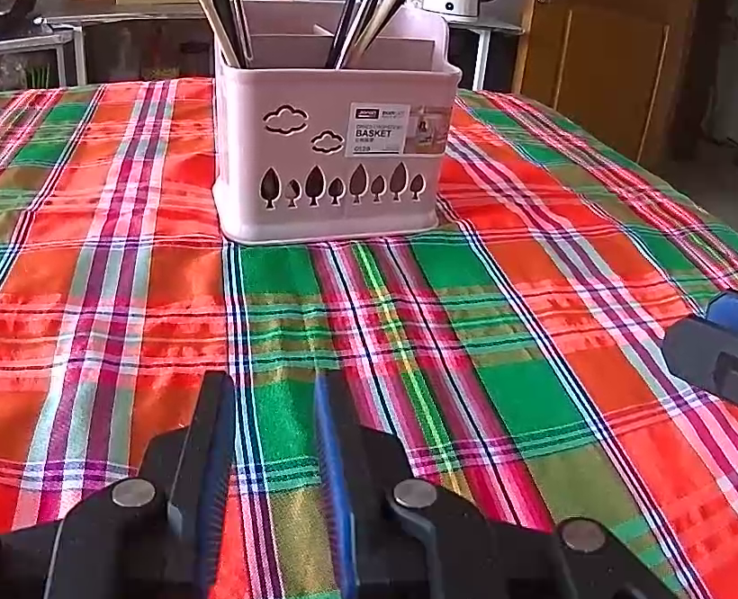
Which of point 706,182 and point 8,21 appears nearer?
point 8,21

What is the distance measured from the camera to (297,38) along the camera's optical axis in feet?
1.034

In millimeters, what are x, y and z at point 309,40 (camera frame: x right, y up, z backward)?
(-34, 162, -319)

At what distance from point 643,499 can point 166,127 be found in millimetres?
483

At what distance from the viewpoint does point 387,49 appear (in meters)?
0.339

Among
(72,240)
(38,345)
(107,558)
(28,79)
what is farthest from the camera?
(28,79)

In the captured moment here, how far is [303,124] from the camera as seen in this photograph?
305 millimetres

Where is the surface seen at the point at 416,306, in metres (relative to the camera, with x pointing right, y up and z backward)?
(0.026, -0.004, -0.301)

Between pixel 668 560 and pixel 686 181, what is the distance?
308.5 centimetres

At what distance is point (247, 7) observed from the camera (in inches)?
13.08

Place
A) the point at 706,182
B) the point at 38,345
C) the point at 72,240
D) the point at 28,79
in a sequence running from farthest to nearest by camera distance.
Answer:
1. the point at 706,182
2. the point at 28,79
3. the point at 72,240
4. the point at 38,345

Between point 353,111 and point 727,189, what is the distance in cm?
326.3

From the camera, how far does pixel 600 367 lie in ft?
0.917

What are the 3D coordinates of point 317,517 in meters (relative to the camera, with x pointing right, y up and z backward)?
(-0.017, -0.080, -0.191)

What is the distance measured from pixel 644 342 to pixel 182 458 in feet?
0.944

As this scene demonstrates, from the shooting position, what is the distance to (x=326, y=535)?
0.611ft

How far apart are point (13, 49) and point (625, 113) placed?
1.803 meters

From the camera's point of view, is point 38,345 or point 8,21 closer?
point 38,345

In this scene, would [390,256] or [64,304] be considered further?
[390,256]

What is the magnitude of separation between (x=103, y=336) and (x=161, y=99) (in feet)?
1.293

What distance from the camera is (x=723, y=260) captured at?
38.8 cm

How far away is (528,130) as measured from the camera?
23.71 inches

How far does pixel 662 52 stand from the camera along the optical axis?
1.578 meters
